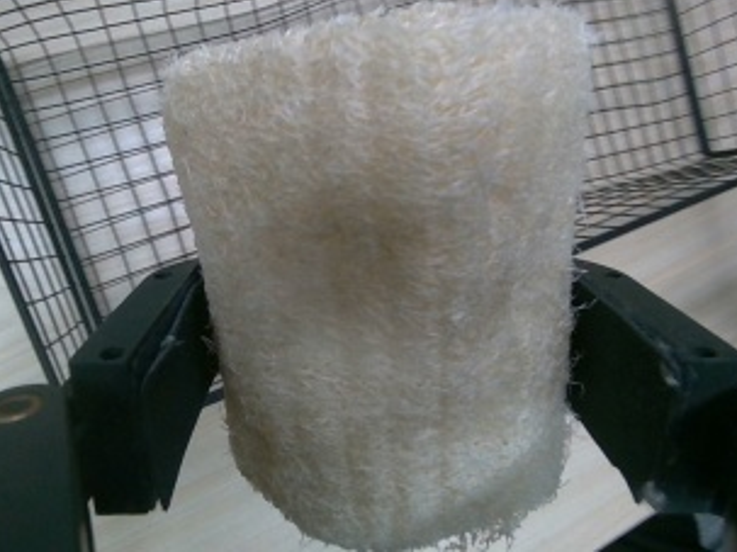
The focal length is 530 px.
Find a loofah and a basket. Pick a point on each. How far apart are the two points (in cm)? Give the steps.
Loofah: at (375, 132), depth ≈ 5.9 cm
Basket: at (42, 47), depth ≈ 21.8 cm
Gap across the image ≈ 14.5 cm
Depth gap = 21.8 - 5.9 = 15.9 cm
Distance = sqrt(gap across the image^2 + depth gap^2) = sqrt(14.5^2 + 15.9^2) = 21.5 cm
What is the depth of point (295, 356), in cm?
7.3
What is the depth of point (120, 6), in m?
0.226
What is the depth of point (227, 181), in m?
0.067
